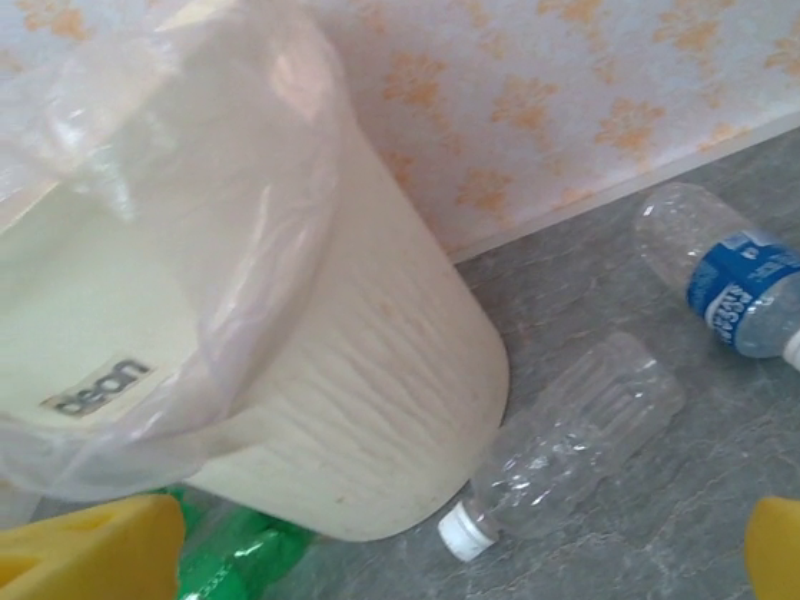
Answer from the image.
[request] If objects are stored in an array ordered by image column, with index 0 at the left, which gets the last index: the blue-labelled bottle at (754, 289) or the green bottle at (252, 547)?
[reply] the blue-labelled bottle
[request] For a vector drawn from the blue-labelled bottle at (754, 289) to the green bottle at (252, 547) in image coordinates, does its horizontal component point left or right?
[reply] left
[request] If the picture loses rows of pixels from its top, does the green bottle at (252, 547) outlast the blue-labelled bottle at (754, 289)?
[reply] yes
